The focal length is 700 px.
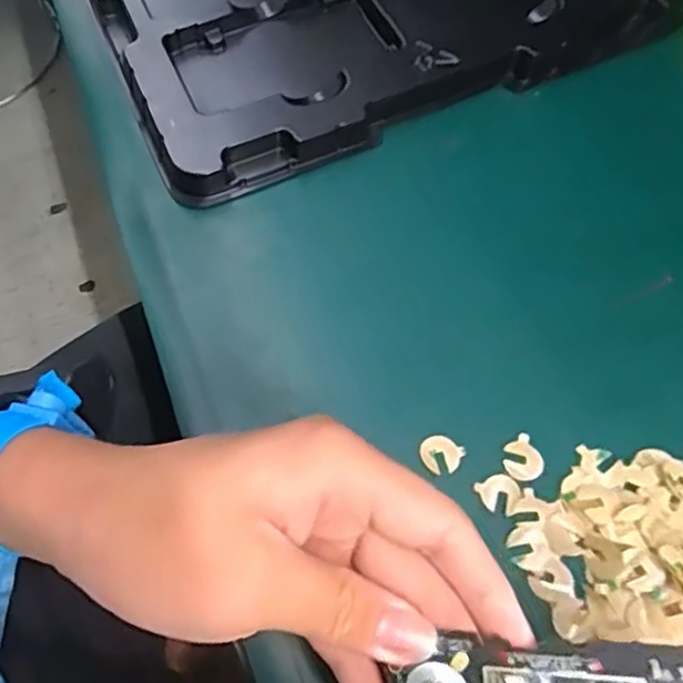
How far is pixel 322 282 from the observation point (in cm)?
37.3

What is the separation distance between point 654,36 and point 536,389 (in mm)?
243

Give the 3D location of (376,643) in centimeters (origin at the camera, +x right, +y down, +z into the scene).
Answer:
(0.7, 9.2, 23.4)

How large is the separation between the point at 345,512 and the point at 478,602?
2.02 inches

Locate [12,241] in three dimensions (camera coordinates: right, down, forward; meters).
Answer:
(-0.581, -0.178, 1.124)

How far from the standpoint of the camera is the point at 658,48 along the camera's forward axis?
1.448 ft

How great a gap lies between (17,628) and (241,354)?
21.6cm

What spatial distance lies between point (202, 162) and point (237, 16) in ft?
0.404

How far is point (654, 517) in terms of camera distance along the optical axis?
1.116ft

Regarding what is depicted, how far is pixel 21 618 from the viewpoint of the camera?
0.406 meters

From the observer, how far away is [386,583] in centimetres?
24.5

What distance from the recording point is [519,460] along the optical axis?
0.348m

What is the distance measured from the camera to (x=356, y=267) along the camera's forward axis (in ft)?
1.242

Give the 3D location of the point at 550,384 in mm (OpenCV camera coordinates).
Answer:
(96, 17, 368)

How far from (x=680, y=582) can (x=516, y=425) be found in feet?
0.277

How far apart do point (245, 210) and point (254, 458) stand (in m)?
0.205

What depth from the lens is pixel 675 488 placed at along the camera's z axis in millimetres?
347

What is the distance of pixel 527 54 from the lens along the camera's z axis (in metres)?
0.413
